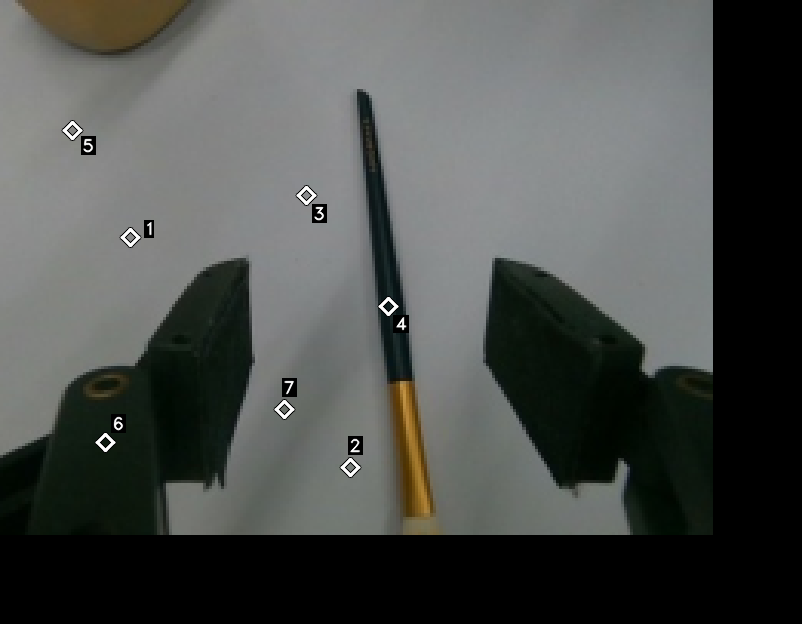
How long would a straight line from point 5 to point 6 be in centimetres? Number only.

16.1

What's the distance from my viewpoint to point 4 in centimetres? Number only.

15.4

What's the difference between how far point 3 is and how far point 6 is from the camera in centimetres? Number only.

11.5

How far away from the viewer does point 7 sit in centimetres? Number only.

14.5

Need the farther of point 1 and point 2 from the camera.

point 1

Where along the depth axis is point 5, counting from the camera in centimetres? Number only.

17.6

